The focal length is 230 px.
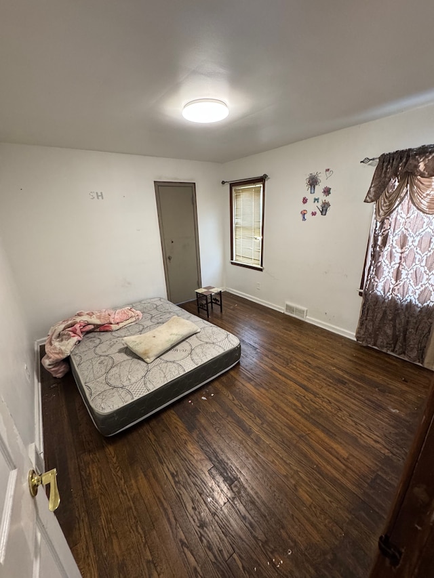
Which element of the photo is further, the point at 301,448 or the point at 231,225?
the point at 231,225

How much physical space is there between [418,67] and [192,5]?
145 cm

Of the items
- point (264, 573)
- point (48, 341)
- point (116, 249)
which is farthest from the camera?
point (116, 249)

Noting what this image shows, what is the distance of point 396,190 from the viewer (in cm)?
218

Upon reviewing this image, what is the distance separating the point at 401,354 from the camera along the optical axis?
2.48 m

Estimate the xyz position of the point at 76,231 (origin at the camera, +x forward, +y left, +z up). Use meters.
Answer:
(3.03, 1.85, 0.76)

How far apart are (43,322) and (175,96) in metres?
2.99

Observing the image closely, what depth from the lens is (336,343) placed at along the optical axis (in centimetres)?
286

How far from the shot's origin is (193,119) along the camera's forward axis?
1.86 metres

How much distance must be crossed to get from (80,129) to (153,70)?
1299 mm

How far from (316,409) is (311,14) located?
8.09 feet

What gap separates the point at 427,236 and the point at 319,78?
1.66m

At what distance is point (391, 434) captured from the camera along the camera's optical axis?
172 centimetres

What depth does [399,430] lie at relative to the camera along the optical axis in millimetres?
1739

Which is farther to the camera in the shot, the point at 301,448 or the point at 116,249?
the point at 116,249

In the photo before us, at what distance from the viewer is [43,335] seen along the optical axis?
118 inches

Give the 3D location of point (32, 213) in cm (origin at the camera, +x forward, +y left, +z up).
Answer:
(271, 218, 89)

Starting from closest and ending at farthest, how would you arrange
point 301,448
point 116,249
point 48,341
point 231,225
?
point 301,448, point 48,341, point 116,249, point 231,225

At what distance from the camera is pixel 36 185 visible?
268cm

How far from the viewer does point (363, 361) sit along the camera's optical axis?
2504 mm

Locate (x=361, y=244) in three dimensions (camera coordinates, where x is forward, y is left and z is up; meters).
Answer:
(2.65, -1.66, 0.51)

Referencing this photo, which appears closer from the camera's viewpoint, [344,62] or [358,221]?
[344,62]

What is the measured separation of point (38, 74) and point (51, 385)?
2.51 meters
